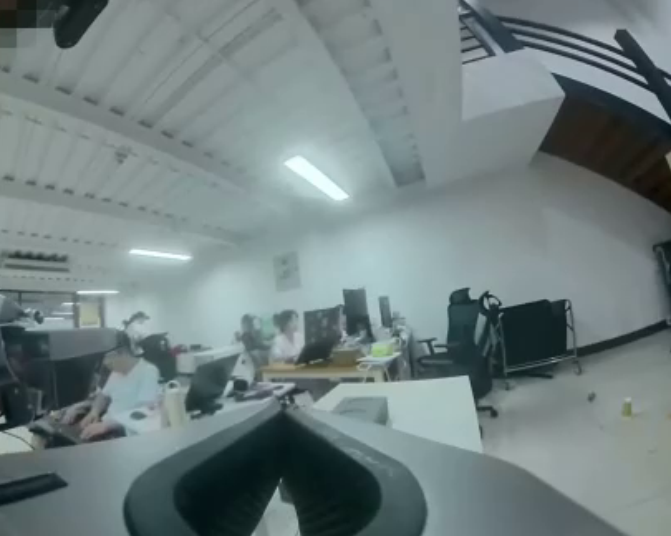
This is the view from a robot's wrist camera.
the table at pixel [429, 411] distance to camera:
0.97 metres
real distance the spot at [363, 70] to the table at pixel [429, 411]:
2.90 metres
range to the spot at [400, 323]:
3.96 metres
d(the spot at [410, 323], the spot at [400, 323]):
0.40 metres
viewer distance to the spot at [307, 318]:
2.14 metres
